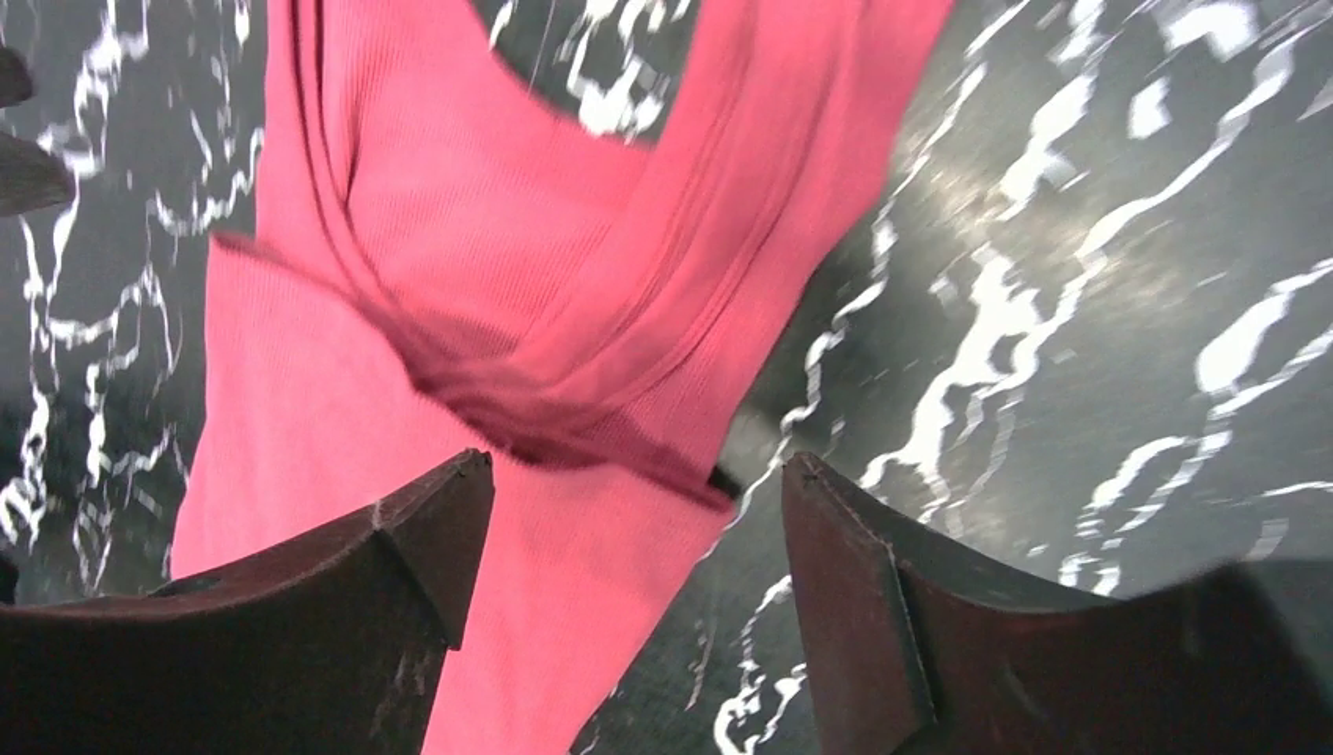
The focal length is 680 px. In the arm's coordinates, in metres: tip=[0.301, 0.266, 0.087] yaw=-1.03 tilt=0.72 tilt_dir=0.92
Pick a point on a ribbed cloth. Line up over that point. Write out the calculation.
Ribbed cloth: at (511, 283)
Spot straight below the gripper: (702, 399)
Offset right in the picture: about -0.065 m
Offset up in the picture: about 0.034 m
Picture right, in the arm's axes = (cos(yaw), sin(yaw)) = (cos(-1.03), sin(-1.03)) = (0.515, -0.857)
Picture up, in the arm's axes = (-sin(yaw), cos(yaw)) = (0.857, 0.515)
Move = offset right * picture right + offset up * picture up = -0.065 * (0.515, -0.857) + 0.034 * (0.857, 0.515) = (-0.004, 0.073) m
New position = tip + move = (0.301, 0.266) + (-0.004, 0.073) = (0.297, 0.339) m
Distance to move = sqrt((-0.004)^2 + 0.073^2) = 0.073 m
Lined up before the move (within 0.02 m)? 0.073 >= 0.02, so no
